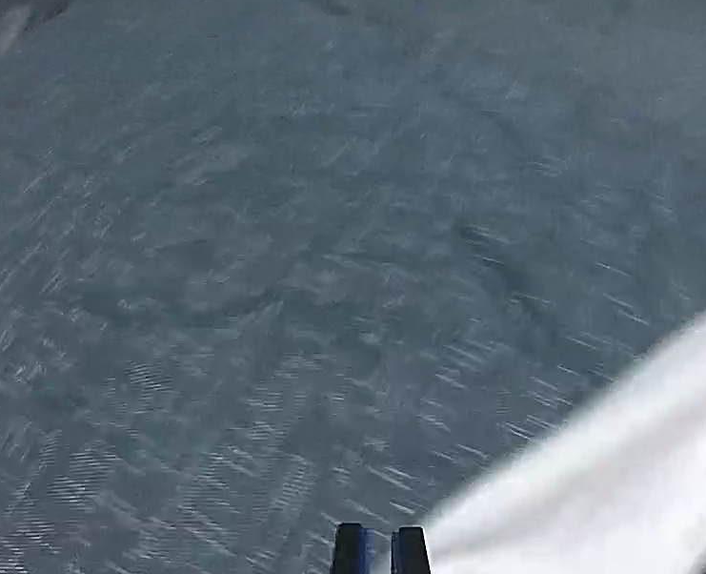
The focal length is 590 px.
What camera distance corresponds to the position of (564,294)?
9.37 inches

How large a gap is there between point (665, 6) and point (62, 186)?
57.8 centimetres

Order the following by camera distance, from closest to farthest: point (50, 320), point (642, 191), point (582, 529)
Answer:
point (582, 529)
point (50, 320)
point (642, 191)

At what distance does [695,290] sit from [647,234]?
39 mm

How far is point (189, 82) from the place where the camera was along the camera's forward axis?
34.2 cm

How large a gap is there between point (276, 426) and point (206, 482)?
1.20 inches

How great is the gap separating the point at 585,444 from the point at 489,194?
0.461 ft

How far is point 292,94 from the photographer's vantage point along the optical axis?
1.089 feet

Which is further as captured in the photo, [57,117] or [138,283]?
[57,117]

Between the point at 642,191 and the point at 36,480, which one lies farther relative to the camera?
the point at 642,191

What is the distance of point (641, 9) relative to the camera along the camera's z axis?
1.596 ft

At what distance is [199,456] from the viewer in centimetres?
18.5

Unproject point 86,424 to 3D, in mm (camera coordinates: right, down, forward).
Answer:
(-96, 46, 191)

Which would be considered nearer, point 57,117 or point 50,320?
point 50,320

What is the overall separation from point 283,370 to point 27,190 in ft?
0.60

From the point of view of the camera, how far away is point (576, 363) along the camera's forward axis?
0.702 feet

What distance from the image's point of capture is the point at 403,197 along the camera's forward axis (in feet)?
0.90

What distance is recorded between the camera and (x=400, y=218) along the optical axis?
263mm

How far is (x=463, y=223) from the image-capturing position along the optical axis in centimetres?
26.3

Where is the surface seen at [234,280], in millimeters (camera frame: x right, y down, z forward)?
(-48, -3, 236)

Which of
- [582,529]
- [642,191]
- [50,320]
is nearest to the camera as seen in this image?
[582,529]

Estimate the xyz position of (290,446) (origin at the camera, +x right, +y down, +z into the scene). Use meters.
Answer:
(-0.021, 0.052, 0.188)
